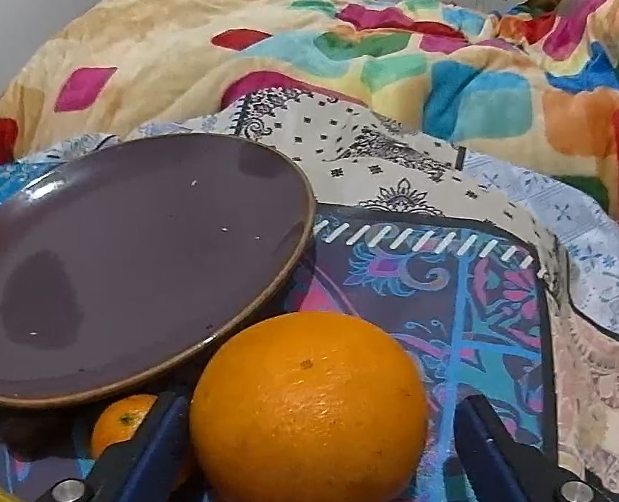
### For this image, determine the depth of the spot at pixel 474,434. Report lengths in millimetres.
93 millimetres.

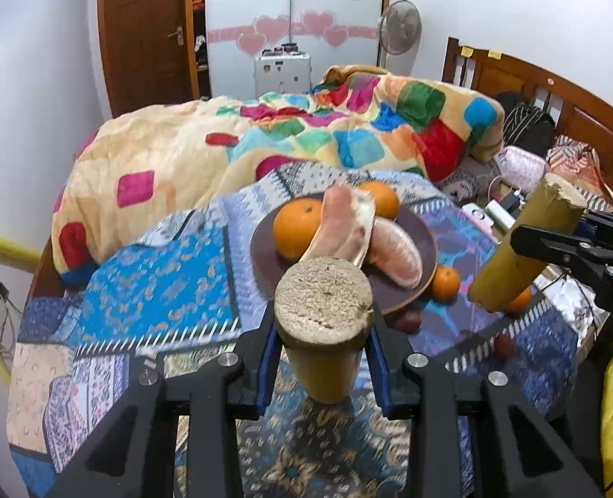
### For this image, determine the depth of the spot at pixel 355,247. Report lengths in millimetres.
235 millimetres.

